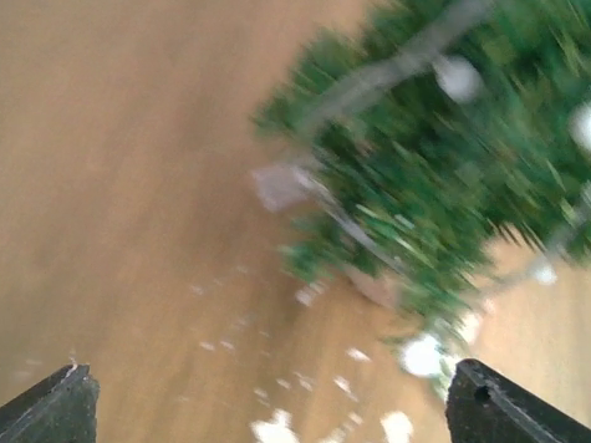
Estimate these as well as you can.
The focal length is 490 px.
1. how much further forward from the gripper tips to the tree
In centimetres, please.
Ignoring sideways offset, the tree is ahead of the fingertips along the gripper's axis by 13.9 centimeters.
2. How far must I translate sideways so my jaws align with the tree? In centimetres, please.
To line the gripper up with the tree, it needs to move 8.1 centimeters right.
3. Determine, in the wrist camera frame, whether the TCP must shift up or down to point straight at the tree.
To line up on the tree, the camera view shows the gripper should go up.
